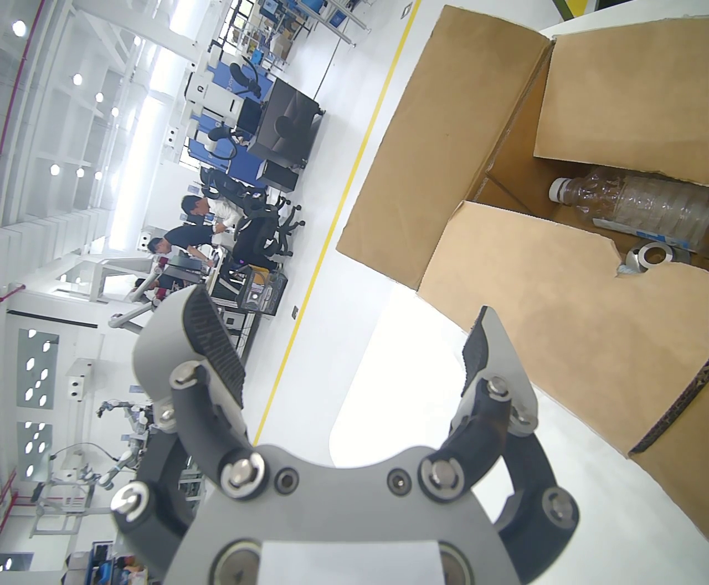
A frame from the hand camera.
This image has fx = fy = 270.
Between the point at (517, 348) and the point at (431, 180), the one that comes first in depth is the point at (517, 348).
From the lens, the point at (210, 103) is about 118.1 inches away.
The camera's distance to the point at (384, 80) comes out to 85.0 inches.
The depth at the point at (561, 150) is 10.5 inches.
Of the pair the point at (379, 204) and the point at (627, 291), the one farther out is the point at (379, 204).
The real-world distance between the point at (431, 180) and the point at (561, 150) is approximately 5.4 inches.
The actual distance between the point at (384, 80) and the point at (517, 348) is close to 106.3 inches.
